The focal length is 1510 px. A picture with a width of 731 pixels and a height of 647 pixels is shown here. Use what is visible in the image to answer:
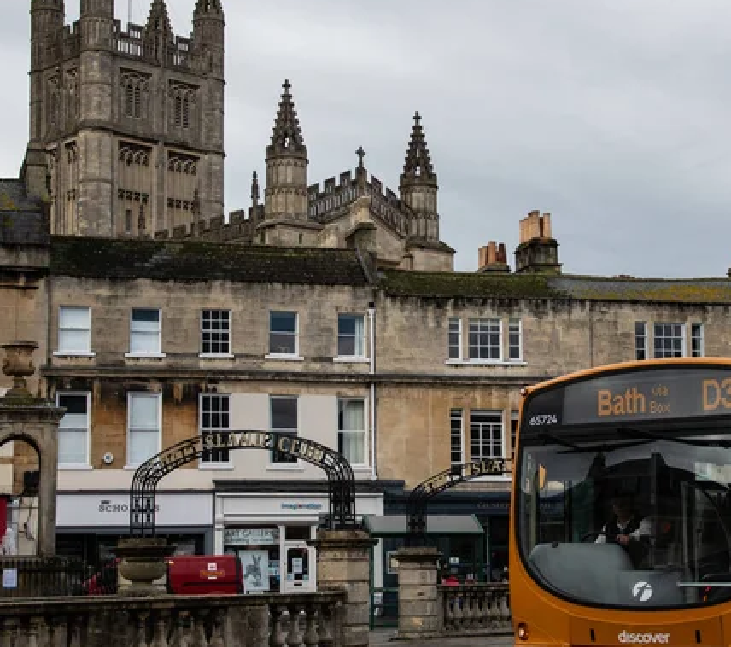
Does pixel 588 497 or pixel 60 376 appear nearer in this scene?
pixel 588 497

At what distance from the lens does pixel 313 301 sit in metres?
44.0

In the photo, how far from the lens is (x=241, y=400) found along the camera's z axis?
42844 mm

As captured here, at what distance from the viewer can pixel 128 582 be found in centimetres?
2431

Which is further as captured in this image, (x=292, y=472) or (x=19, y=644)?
(x=292, y=472)

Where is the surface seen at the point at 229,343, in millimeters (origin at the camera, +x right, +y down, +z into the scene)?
(-3865, 582, 43163)

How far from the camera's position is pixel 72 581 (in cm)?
3106

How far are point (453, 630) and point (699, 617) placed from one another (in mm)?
18505

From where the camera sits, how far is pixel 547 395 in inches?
495

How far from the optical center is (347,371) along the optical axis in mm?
43691

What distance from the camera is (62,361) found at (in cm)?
4172

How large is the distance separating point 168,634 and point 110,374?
24549mm

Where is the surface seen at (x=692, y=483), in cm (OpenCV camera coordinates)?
(250, 123, 1152)

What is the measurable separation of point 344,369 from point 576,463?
104 feet

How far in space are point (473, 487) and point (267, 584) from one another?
6709 mm

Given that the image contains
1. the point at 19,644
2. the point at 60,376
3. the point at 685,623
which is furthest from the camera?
the point at 60,376

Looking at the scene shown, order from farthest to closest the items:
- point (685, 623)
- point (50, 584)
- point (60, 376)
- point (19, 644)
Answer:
point (60, 376)
point (50, 584)
point (19, 644)
point (685, 623)

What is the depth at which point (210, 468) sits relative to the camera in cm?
4275

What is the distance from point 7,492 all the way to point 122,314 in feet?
18.9

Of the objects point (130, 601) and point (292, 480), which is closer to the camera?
point (130, 601)

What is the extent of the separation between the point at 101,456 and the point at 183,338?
403cm

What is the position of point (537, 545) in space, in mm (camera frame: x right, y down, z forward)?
(1388, 1795, 12222)

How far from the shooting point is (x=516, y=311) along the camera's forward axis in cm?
4522
